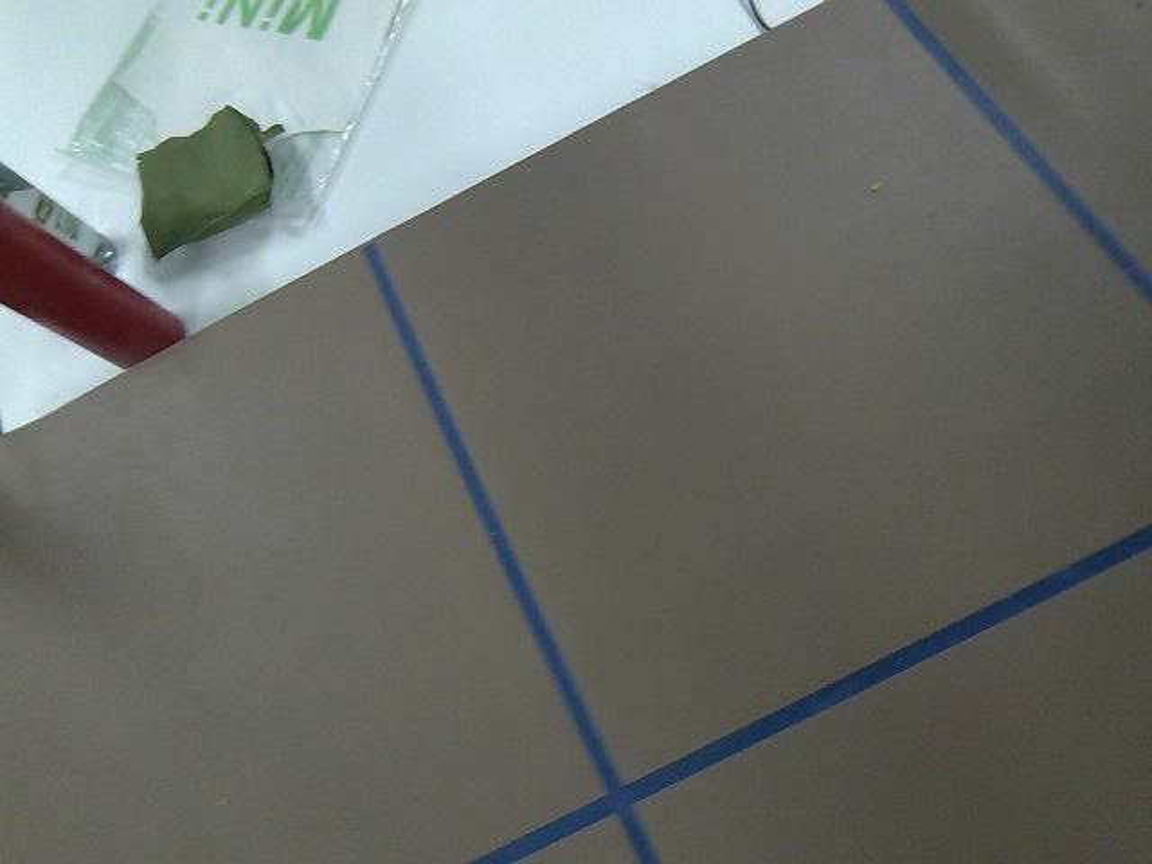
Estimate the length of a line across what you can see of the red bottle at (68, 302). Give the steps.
Real size ≈ 5.8 cm
Endpoints: (51, 329), (95, 263)
Size in pixels = √((95 - 51)² + (329 - 263)²) = 79 px
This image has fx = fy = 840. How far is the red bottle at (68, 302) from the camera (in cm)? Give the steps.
Distance = focal length · real size / size in pixels = 840 · 5.8 / 79 = 61.7 cm
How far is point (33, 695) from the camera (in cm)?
53.7
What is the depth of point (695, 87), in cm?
57.6
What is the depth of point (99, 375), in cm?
70.8
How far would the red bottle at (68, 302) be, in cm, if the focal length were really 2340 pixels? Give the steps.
Distance = focal length · real size / size in pixels = 2340 · 5.8 / 79 = 171.8 cm
